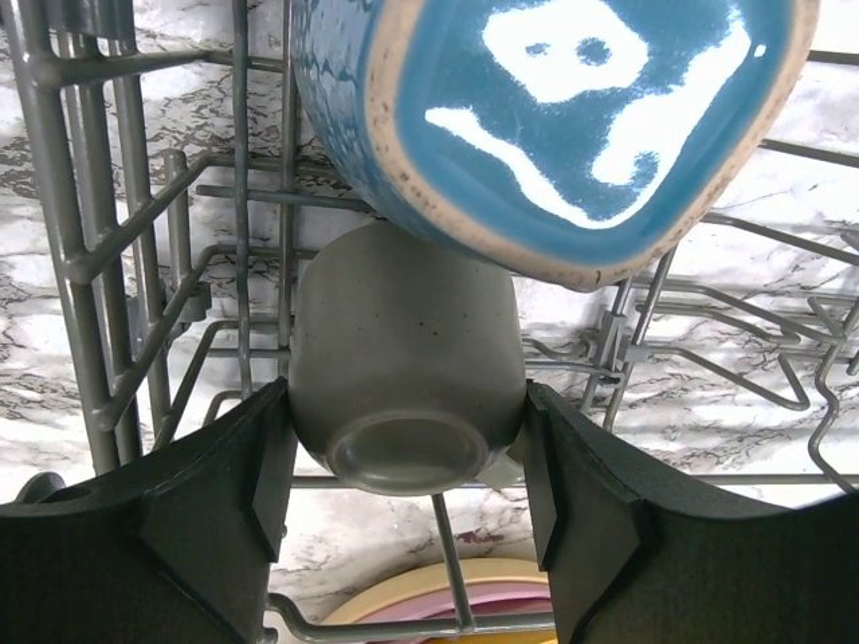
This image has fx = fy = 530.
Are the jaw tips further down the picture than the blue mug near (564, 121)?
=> yes
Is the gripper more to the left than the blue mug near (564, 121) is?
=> yes
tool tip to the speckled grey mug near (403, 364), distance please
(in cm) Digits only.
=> 3.5
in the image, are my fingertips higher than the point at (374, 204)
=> no
